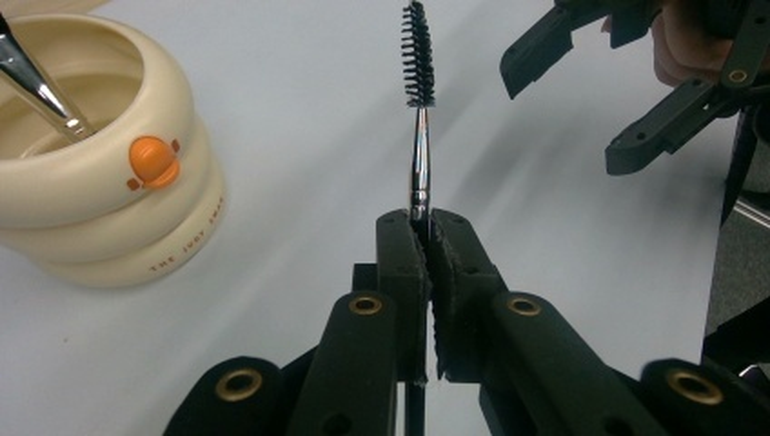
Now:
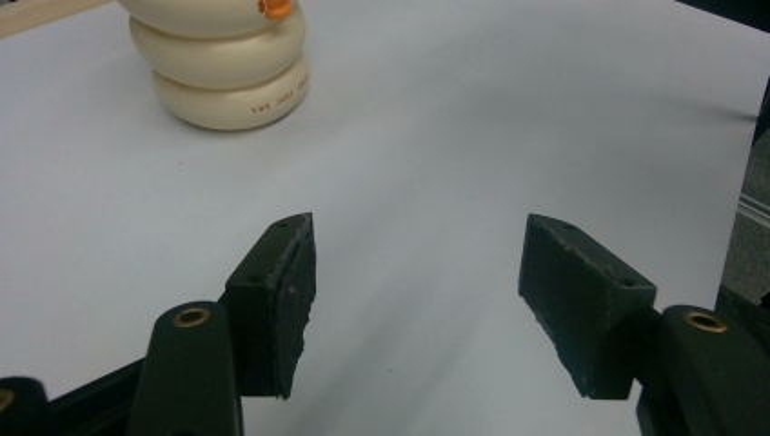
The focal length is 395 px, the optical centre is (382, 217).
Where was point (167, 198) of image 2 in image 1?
[52, 400]
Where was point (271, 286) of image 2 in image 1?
on the gripper
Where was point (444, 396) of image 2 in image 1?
out of view
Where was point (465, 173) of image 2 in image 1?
hidden
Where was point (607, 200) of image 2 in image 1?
[570, 324]
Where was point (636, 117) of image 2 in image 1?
[600, 197]
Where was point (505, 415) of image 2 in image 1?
out of view
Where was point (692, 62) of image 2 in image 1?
hidden
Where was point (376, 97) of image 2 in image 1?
[310, 203]
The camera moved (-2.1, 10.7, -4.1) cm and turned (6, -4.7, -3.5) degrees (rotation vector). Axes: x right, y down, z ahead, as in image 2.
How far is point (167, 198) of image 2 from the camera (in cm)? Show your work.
In image 1: (52, 400)
Lens distortion: small
Corrected for the turn = (52, 400) rotated by (-6, 4.7, 3.5) degrees = (77, 419)
Parallax in y = 419 - 198 = 221 px
Pixels from centre = 419 - 217 = 202 px
Depth = (focal length * move down - pixels from centre * move ahead) / parallax = (395 * 10.7 - 202 * (-4.1)) / 221 = (4226.5 - (-828.2)) / 221 = 5054.7 / 221 = 22.9 cm
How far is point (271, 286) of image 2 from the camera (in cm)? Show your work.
In image 1: it moves with the camera, so can't triangulate
Depth by eye ~ 6.9 cm
